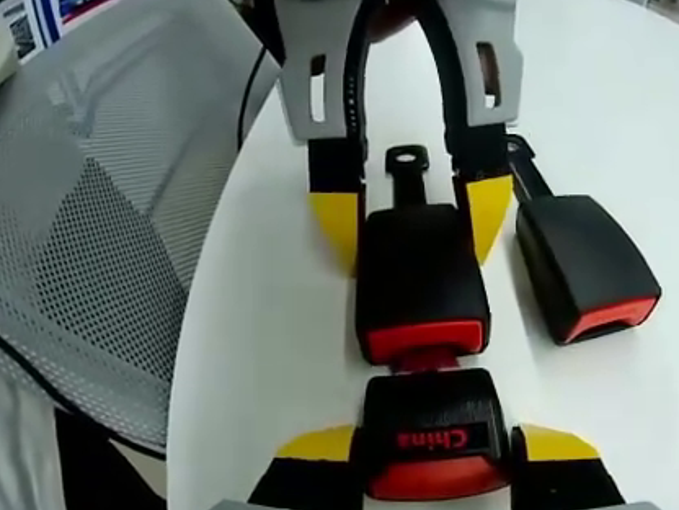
Ranking the surface at (x=224, y=363) and the surface at (x=583, y=51) by depth, the farther comes out as the surface at (x=583, y=51).
In camera coordinates, the surface at (x=555, y=4) has a depth of 44.2 cm.
Seen from the camera, the surface at (x=242, y=270) lies at a depth of 20.0 cm.
Measured from the camera, the surface at (x=224, y=246) is 21.7 cm away.
Taking depth into account, the surface at (x=583, y=51) and the surface at (x=242, y=270) are 44.5 cm apart.
Seen from the camera, the surface at (x=503, y=229) lies at a depth of 17.3 cm.
The surface at (x=346, y=280) lies at roughly 17.9 cm from the camera.
